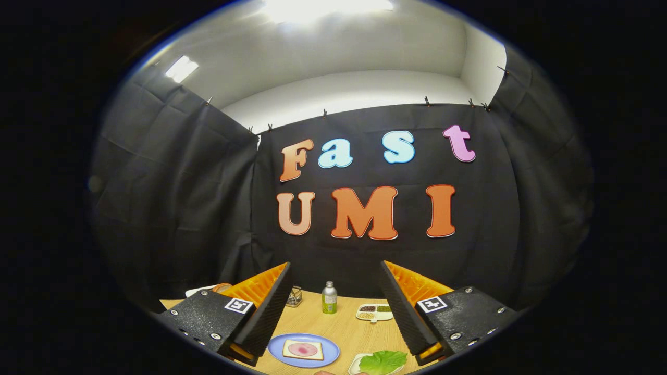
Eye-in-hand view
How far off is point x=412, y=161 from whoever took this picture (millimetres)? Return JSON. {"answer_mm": 888}
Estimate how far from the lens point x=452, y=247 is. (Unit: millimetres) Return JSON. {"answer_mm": 702}
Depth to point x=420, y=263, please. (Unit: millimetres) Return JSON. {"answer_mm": 742}
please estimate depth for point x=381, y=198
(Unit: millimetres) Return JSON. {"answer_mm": 894}
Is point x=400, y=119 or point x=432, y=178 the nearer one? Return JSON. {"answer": "point x=432, y=178"}
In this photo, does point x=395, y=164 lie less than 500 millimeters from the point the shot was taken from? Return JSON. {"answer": false}
